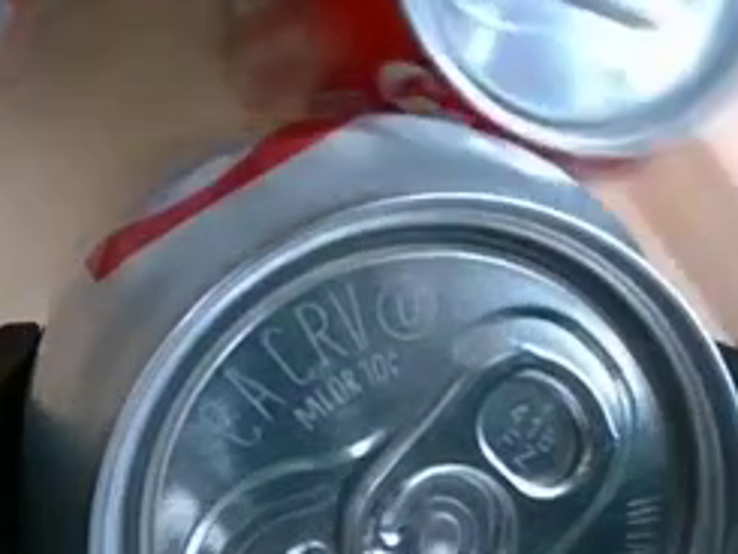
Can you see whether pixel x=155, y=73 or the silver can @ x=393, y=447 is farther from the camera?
Pixel x=155, y=73.

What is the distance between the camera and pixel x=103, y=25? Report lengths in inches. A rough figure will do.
Roughly 9 inches.

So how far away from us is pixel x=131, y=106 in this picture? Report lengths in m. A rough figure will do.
Roughly 0.23 meters.

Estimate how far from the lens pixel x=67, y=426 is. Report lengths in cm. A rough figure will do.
Roughly 8 centimeters.

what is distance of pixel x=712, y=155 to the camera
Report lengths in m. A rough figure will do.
Roughly 0.33 meters.

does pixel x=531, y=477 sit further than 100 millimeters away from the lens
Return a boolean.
False

